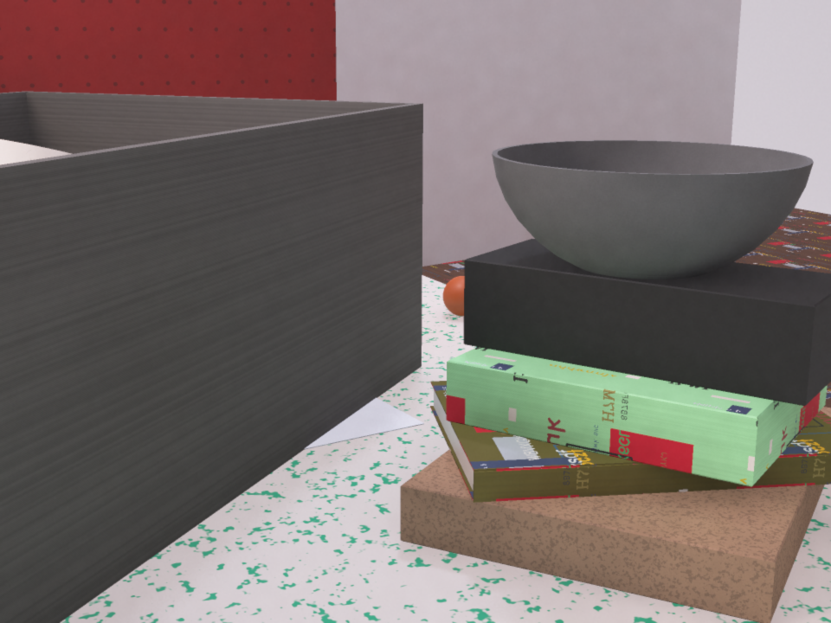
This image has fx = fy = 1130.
Which is nearer to the camera, would you say: the bowl seen at (650, 205) or the spot at (556, 23)?

the bowl seen at (650, 205)

Tell me which of the spot at (42, 130) and the spot at (74, 535) sits nearer to the lens.

the spot at (74, 535)

Say the depth of the spot at (383, 54).

approx. 167.7 in

please estimate depth for the box seen at (657, 322)

approx. 24.3 in

Estimate the camera's range to the spot at (576, 72).

approx. 193.9 in

